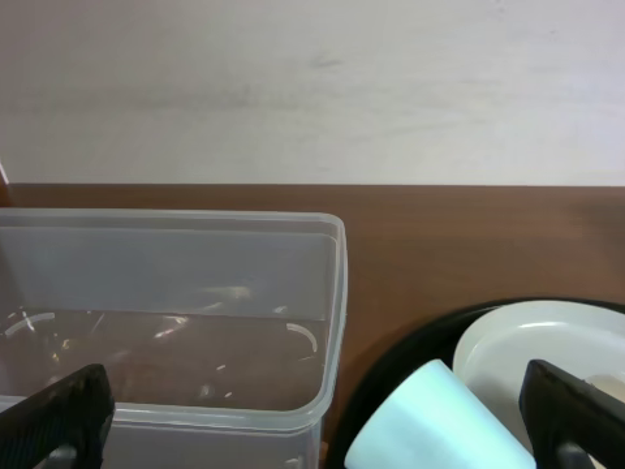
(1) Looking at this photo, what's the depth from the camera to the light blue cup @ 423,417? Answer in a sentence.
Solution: The light blue cup @ 423,417 sits about 0.196 metres away.
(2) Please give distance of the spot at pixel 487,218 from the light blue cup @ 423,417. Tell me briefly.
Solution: About 0.377 metres apart.
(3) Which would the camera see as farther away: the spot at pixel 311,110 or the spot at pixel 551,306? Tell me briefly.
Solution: The spot at pixel 311,110.
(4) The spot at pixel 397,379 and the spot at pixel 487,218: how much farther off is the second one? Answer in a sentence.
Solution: The spot at pixel 487,218 is farther by 0.220 metres.
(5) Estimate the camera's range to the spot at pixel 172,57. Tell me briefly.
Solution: Close to 0.563 metres.
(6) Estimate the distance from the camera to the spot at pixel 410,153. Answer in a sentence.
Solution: The depth is 0.593 metres.
